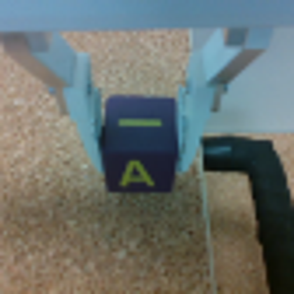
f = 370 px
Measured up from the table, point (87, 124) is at 65 mm.
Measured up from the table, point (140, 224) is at 0 mm.
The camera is 179 mm above the table.
